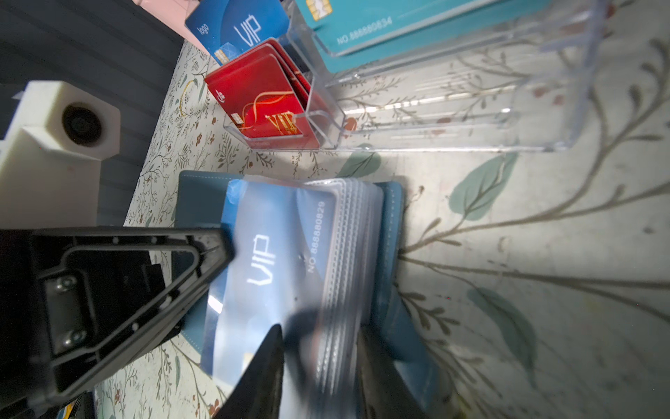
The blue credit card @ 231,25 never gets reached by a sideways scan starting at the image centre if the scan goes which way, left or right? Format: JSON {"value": "right"}
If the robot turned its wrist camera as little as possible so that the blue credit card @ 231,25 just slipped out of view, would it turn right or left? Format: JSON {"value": "right"}
